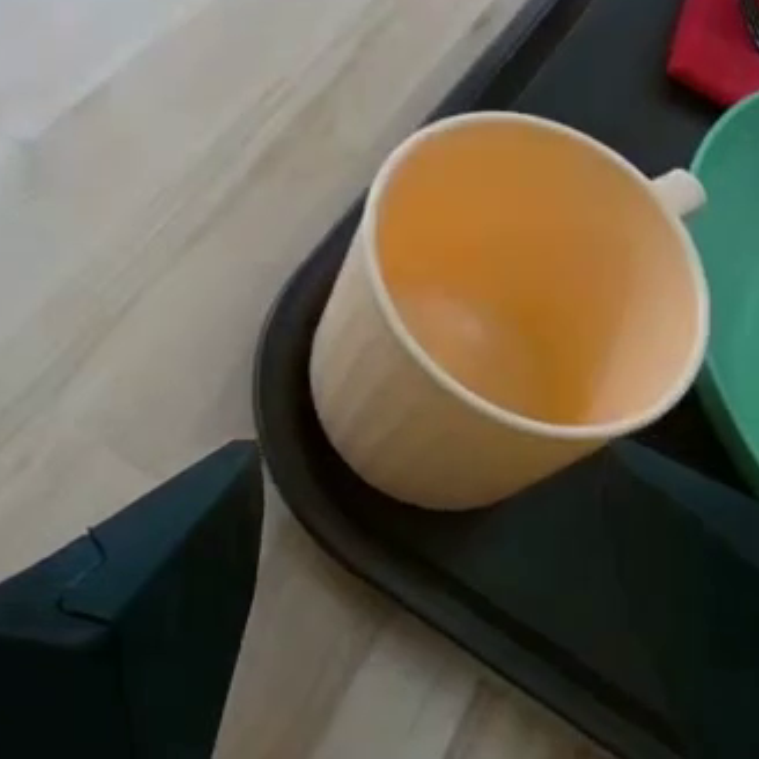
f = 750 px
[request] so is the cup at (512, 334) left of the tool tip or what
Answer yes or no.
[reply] no
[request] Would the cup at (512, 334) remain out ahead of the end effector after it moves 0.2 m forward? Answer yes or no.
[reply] no
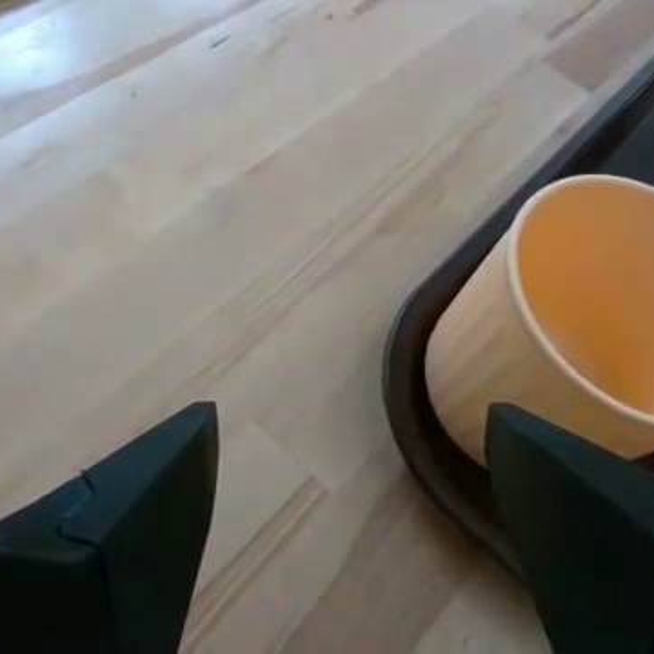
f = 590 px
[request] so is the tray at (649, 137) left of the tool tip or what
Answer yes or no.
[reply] no
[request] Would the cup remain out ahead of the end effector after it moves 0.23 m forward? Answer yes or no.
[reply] no
